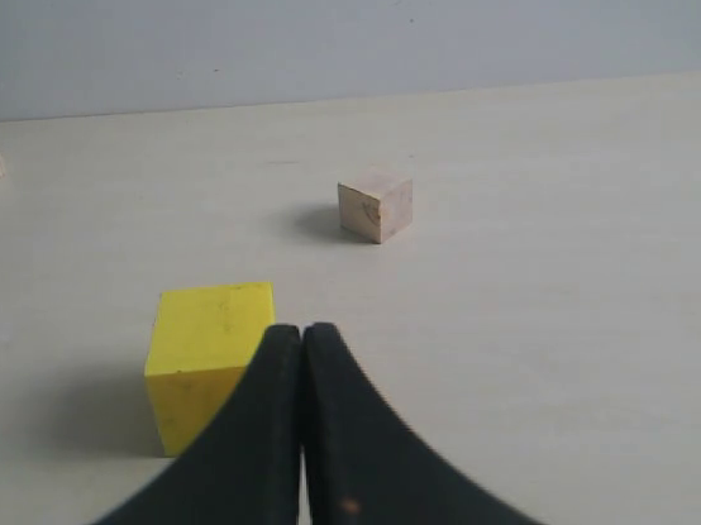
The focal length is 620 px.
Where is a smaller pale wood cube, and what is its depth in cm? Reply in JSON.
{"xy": [373, 201], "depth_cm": 43.9}
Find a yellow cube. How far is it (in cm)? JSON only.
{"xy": [210, 328], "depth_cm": 31.1}
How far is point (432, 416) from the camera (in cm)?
32.7
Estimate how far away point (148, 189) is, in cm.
55.7
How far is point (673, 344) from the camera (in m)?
0.354
